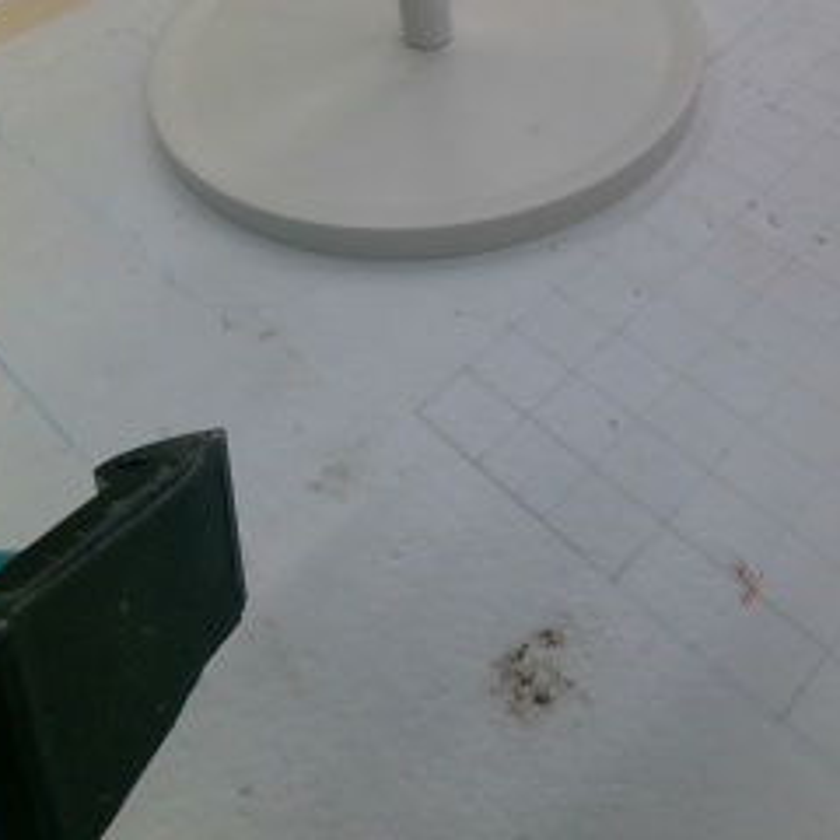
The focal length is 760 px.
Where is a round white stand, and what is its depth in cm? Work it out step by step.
Pixel: (386, 148)
Endpoints: (155, 129), (687, 129)
Apparent size = 687 − 155 = 532 px
Physical size ≈ 18.9 cm
Depth = focal length × physical size / apparent size = 760 × 18.9 / 532 = 27.0 cm
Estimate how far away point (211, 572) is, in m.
0.08
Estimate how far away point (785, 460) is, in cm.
20.5
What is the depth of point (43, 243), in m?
0.26
